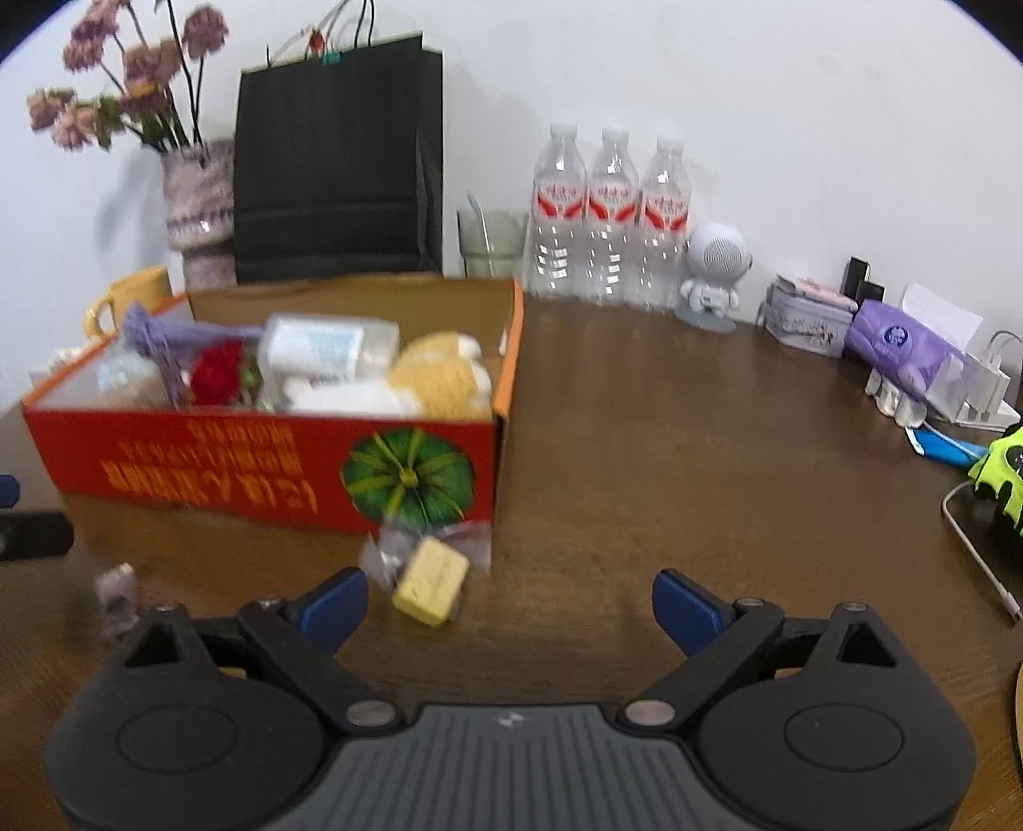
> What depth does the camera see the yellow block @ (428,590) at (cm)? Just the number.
18.4
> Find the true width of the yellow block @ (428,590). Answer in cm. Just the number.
2.4
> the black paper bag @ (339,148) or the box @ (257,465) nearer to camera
box
